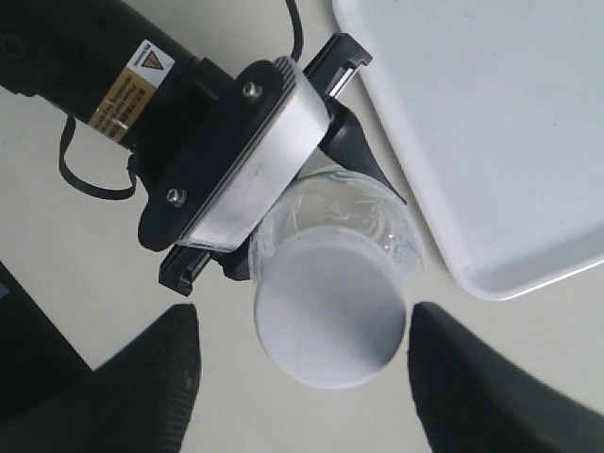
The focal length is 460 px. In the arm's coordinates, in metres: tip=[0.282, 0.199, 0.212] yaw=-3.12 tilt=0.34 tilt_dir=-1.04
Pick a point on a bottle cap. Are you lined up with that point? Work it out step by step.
Bottle cap: at (329, 310)
Going straight down, the gripper lands at: (306, 339)
Offset right in the picture ≈ 0.006 m
Offset up in the picture ≈ 0.009 m
Picture right, in the arm's axes = (cos(yaw), sin(yaw)) = (cos(-3.12), sin(-3.12)) = (-1.000, -0.022)
Picture up, in the arm's axes = (-sin(yaw), cos(yaw)) = (0.022, -1.000)
Move = offset right * picture right + offset up * picture up = 0.006 * (-1.000, -0.022) + 0.009 * (0.022, -1.000) = (-0.006, -0.009) m
Goal = tip + move = (0.282, 0.199) + (-0.006, -0.009) = (0.276, 0.190) m
Length of the move = sqrt((-0.006)^2 + (-0.009)^2) = 0.011 m
Lined up (within 0.02 m)? 0.011 < 0.02, so yes
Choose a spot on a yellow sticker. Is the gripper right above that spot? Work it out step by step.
Yellow sticker: at (137, 80)
Going straight down, the gripper lands at: (306, 339)
Offset right in the picture ≈ -0.083 m
Offset up in the picture ≈ 0.082 m
Picture right, in the arm's axes = (cos(yaw), sin(yaw)) = (cos(-3.12), sin(-3.12)) = (-1.000, -0.022)
Picture up, in the arm's axes = (-sin(yaw), cos(yaw)) = (0.022, -1.000)
Move = offset right * picture right + offset up * picture up = -0.083 * (-1.000, -0.022) + 0.082 * (0.022, -1.000) = (0.085, -0.080) m
Goal = tip + move = (0.282, 0.199) + (0.085, -0.080) = (0.367, 0.119) m
Length of the move = sqrt(0.085^2 + (-0.080)^2) = 0.117 m
Lined up (within 0.02 m)? 0.117 >= 0.02, so no
